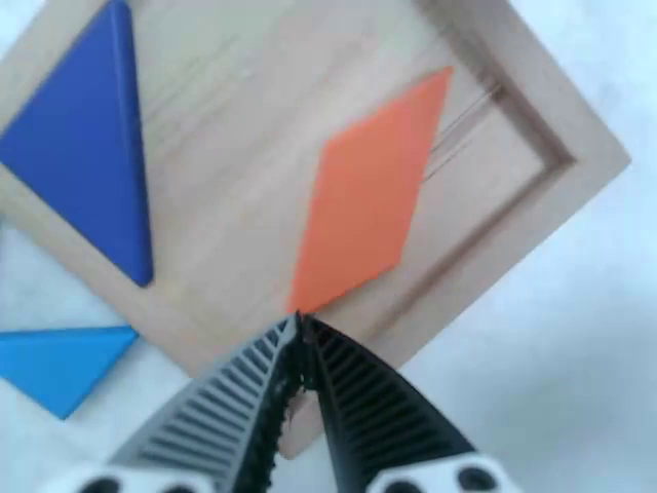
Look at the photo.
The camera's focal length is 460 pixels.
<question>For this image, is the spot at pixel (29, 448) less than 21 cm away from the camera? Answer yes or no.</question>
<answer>Yes</answer>
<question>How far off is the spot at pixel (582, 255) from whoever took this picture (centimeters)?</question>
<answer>About 12.2 cm</answer>
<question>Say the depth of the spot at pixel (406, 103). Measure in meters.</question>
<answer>About 0.112 m</answer>
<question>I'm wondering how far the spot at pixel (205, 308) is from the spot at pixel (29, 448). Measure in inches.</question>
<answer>About 2.9 in</answer>
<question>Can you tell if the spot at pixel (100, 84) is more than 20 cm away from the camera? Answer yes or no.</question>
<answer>No</answer>
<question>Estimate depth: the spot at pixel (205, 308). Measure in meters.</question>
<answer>About 0.127 m</answer>
